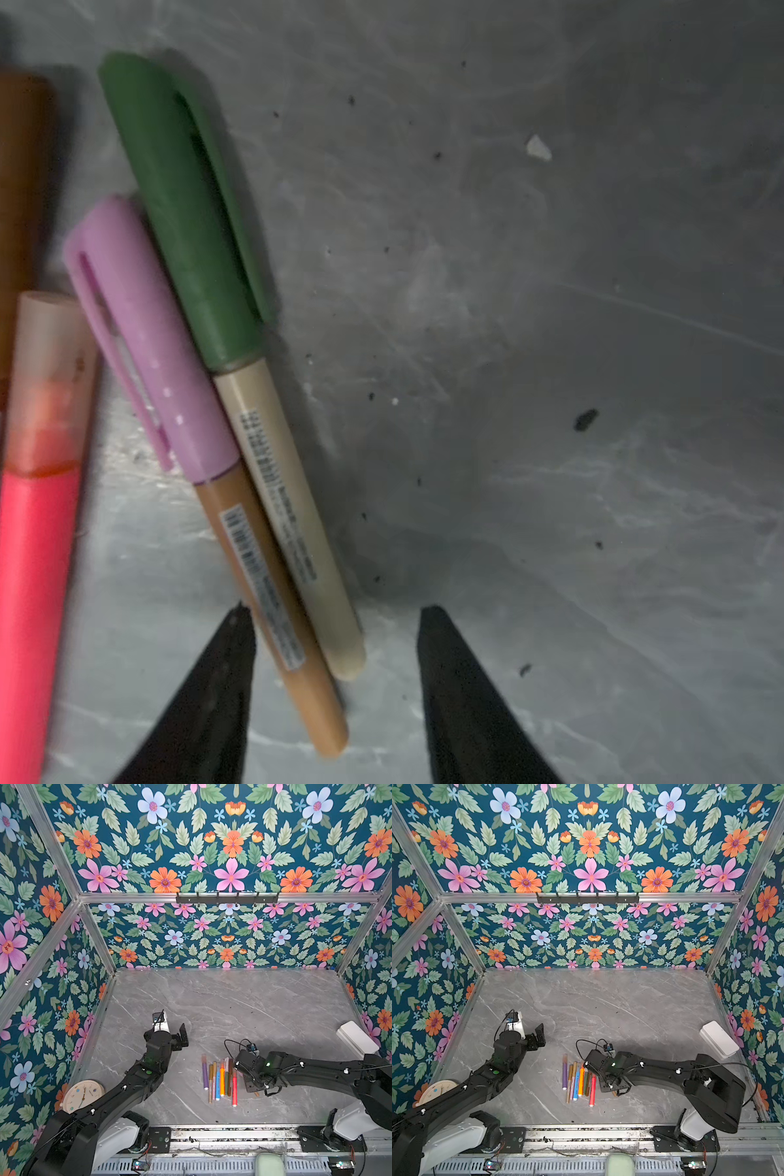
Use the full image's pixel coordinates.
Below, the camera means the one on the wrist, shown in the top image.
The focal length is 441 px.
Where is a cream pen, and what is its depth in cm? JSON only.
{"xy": [288, 488], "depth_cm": 10.1}
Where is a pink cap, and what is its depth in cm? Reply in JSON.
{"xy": [152, 340], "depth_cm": 9.0}
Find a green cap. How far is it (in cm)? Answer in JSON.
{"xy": [184, 204], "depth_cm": 8.7}
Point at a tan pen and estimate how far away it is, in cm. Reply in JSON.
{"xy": [253, 556], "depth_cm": 10.1}
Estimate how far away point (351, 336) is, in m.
0.103
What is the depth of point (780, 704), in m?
0.127
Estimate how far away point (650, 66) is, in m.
0.094
